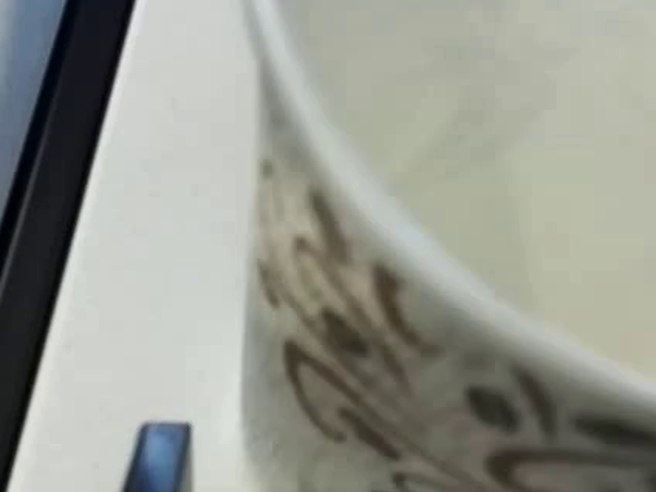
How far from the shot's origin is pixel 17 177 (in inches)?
10.37

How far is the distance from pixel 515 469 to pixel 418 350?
2.0 centimetres

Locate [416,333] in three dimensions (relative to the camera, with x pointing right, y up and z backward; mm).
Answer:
(7, -7, -93)

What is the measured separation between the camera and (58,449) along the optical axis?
0.187 m

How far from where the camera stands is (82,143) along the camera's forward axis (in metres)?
0.271

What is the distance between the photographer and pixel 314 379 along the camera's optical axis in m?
0.118

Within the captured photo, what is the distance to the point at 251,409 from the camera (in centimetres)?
16.4

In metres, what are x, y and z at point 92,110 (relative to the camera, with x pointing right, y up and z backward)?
(-0.057, 0.032, -0.275)

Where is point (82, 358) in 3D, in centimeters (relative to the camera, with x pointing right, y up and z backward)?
(-4.3, -2.0, -19.6)

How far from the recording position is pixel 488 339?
0.086 metres

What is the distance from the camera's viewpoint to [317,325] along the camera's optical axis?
0.108 m

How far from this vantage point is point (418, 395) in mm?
102

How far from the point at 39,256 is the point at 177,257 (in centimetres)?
5.9

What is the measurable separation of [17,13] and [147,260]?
4.33 inches

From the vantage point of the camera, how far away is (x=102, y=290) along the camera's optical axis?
203mm
